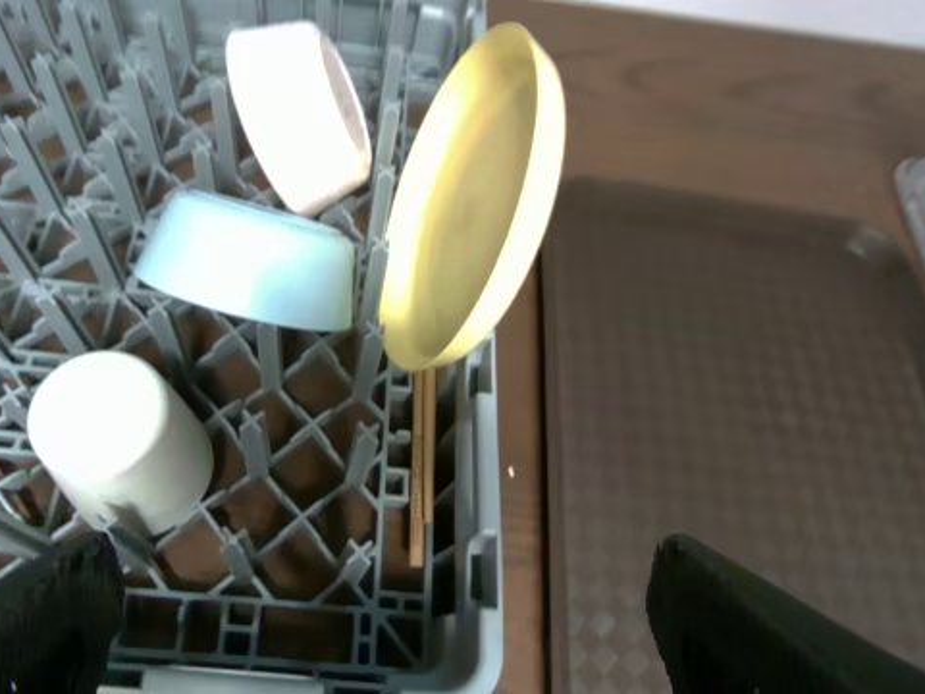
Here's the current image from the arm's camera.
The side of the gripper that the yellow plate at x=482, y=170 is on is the right.
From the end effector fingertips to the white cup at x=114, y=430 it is twenty centimetres.
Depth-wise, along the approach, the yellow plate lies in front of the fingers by thirty centimetres.
